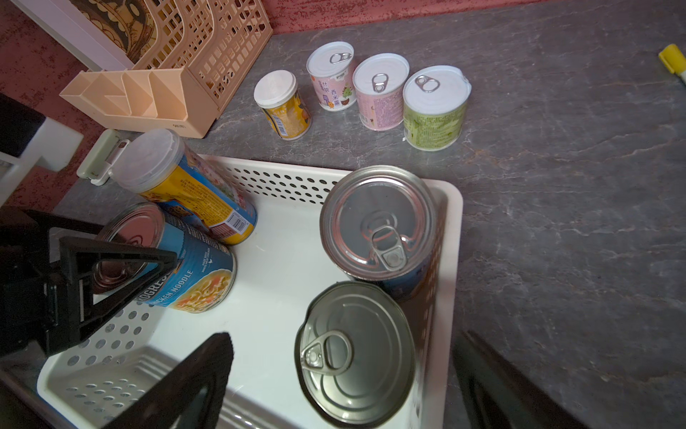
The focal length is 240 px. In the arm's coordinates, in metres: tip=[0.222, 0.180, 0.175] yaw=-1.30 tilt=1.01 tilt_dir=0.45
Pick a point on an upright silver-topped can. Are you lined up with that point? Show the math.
Upright silver-topped can: pixel (356, 353)
Where the gripper would land if lowered vertically: (366, 351)
Error right in the image ≈ -0.005 m
Error up in the image ≈ -0.001 m
Image right, in the arm's axes = (cos(yaw), sin(yaw)) = (cos(-1.30), sin(-1.30)) = (0.267, -0.964)
Image up, in the arm's axes = (-sin(yaw), cos(yaw)) = (0.964, 0.267)
Move = error right × image right + error up × image up = -0.005 × (0.267, -0.964) + (-0.001) × (0.964, 0.267) = (-0.002, 0.005) m
Goal = tip + move = (0.222, 0.180) + (-0.002, 0.005) = (0.220, 0.185) m
Distance to move = √((-0.002)² + 0.005²) = 0.005 m
Lined up (within 0.02 m)? 0.005 < 0.02, so yes
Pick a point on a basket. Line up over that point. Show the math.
Basket: pixel (454, 223)
Where the gripper would land if lowered vertically: (366, 351)
Error right in the image ≈ 0.070 m
Error up in the image ≈ 0.082 m
Image right, in the arm's axes = (cos(yaw), sin(yaw)) = (cos(-1.30), sin(-1.30)) = (0.267, -0.964)
Image up, in the arm's axes = (-sin(yaw), cos(yaw)) = (0.964, 0.267)
Move = error right × image right + error up × image up = 0.070 × (0.267, -0.964) + 0.082 × (0.964, 0.267) = (0.098, -0.046) m
Goal = tip + move = (0.222, 0.180) + (0.098, -0.046) = (0.320, 0.134) m
Distance to move = √(0.098² + (-0.046)²) = 0.108 m
Already lined up (within 0.02 m)? 0.108 ≥ 0.02, so no
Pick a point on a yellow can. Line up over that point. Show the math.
Yellow can: pixel (192, 189)
Where the gripper would land if lowered vertically: (366, 351)
Error right in the image ≈ -0.171 m
Error up in the image ≈ 0.133 m
Image right, in the arm's axes = (cos(yaw), sin(yaw)) = (cos(-1.30), sin(-1.30)) = (0.267, -0.964)
Image up, in the arm's axes = (-sin(yaw), cos(yaw)) = (0.964, 0.267)
Move = error right × image right + error up × image up = -0.171 × (0.267, -0.964) + 0.133 × (0.964, 0.267) = (0.083, 0.200) m
Goal = tip + move = (0.222, 0.180) + (0.083, 0.200) = (0.305, 0.380) m
Distance to move = √(0.083² + 0.200²) = 0.217 m
Already lined up (within 0.02 m)? 0.217 ≥ 0.02, so no
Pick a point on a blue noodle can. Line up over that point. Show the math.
Blue noodle can: pixel (192, 271)
Where the gripper would land if lowered vertically: (366, 351)
Error right in the image ≈ -0.179 m
Error up in the image ≈ 0.065 m
Image right, in the arm's axes = (cos(yaw), sin(yaw)) = (cos(-1.30), sin(-1.30)) = (0.267, -0.964)
Image up, in the arm's axes = (-sin(yaw), cos(yaw)) = (0.964, 0.267)
Move = error right × image right + error up × image up = -0.179 × (0.267, -0.964) + 0.065 × (0.964, 0.267) = (0.015, 0.190) m
Goal = tip + move = (0.222, 0.180) + (0.015, 0.190) = (0.237, 0.370) m
Distance to move = √(0.015² + 0.190²) = 0.191 m
Already lined up (within 0.02 m)? 0.191 ≥ 0.02, so no
